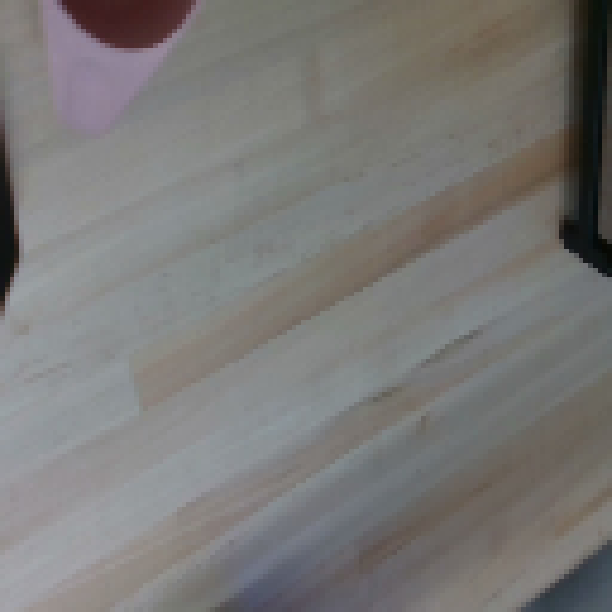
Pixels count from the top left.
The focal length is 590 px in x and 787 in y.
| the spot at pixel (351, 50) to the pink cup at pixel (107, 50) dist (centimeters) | 20 |
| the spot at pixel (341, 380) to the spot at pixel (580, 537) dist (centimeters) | 38 |
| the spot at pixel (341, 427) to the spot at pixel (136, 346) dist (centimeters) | 19 |
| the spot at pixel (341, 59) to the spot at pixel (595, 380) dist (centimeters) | 39 |
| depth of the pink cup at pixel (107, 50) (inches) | 10 |
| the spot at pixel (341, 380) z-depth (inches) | 19 |
